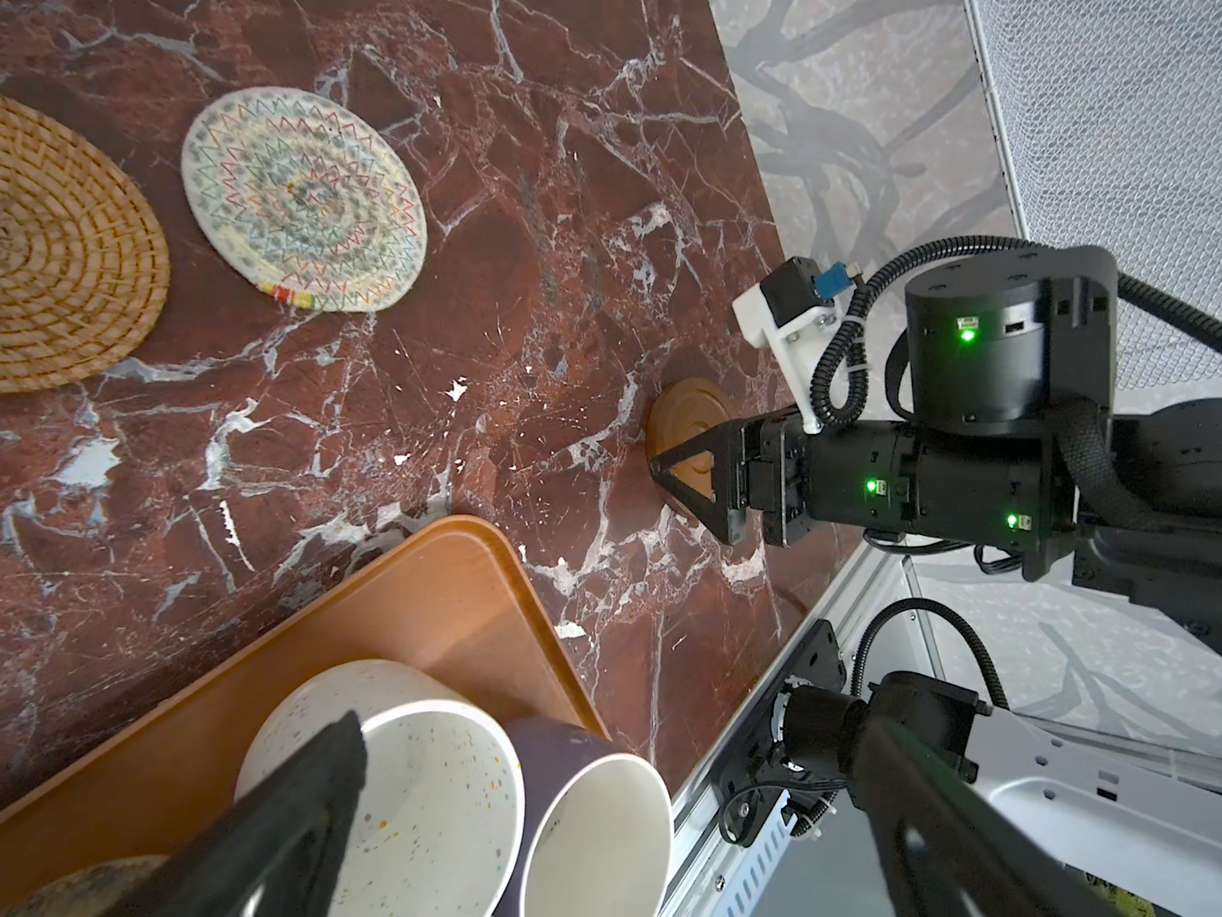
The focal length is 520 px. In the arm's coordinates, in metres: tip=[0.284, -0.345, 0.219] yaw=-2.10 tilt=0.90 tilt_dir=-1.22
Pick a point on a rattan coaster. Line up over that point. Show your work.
Rattan coaster: at (24, 259)
Spot straight below the gripper: (341, 632)
Offset right in the picture ≈ -0.121 m
Offset up in the picture ≈ 0.137 m
Picture right, in the arm's axes = (cos(yaw), sin(yaw)) = (cos(-2.10), sin(-2.10)) = (-0.505, -0.863)
Picture up, in the arm's axes = (-sin(yaw), cos(yaw)) = (0.863, -0.505)
Move = offset right × picture right + offset up × picture up = -0.121 × (-0.505, -0.863) + 0.137 × (0.863, -0.505) = (0.179, 0.035) m
Target = tip + move = (0.284, -0.345) + (0.179, 0.035) = (0.463, -0.310) m
Length of the move = √(0.179² + 0.035²) = 0.182 m
Lined up to begin with (within 0.02 m)? 0.182 ≥ 0.02, so no
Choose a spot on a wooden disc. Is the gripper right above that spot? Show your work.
Wooden disc: at (691, 409)
Spot straight below the gripper: (341, 632)
Offset right in the picture ≈ 0.242 m
Offset up in the picture ≈ 0.141 m
Picture right, in the arm's axes = (cos(yaw), sin(yaw)) = (cos(-2.10), sin(-2.10)) = (-0.505, -0.863)
Picture up, in the arm's axes = (-sin(yaw), cos(yaw)) = (0.863, -0.505)
Move = offset right × picture right + offset up × picture up = 0.242 × (-0.505, -0.863) + 0.141 × (0.863, -0.505) = (-0.001, -0.280) m
Target = tip + move = (0.284, -0.345) + (-0.001, -0.280) = (0.283, -0.625) m
Length of the move = √((-0.001)² + (-0.280)²) = 0.280 m
Lined up (within 0.02 m)? 0.280 ≥ 0.02, so no
